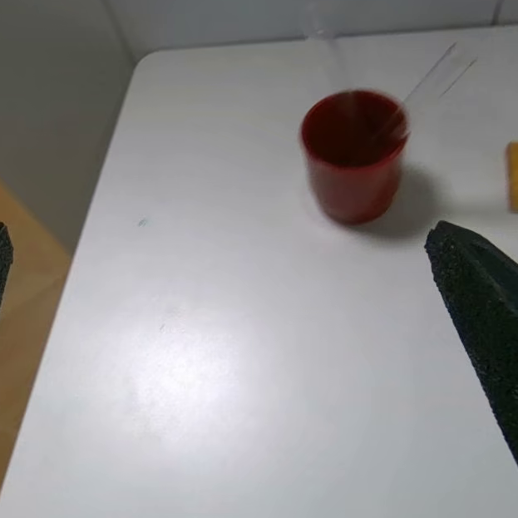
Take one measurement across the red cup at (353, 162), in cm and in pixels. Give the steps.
Physical size ≈ 11.0 cm
Edges: (353, 91), (353, 224)
Size in the image = 224 − 91 = 133 px
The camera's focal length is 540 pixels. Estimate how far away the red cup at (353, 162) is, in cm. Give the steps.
Depth = focal length × physical size / size in the image = 540 × 11.0 / 133 = 44.7 cm
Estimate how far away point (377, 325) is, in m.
0.43
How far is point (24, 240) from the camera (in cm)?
169.3
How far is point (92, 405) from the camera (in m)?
0.47
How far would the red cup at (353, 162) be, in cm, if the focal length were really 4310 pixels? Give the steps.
Depth = focal length × physical size / size in the image = 4310 × 11.0 / 133 = 356.5 cm
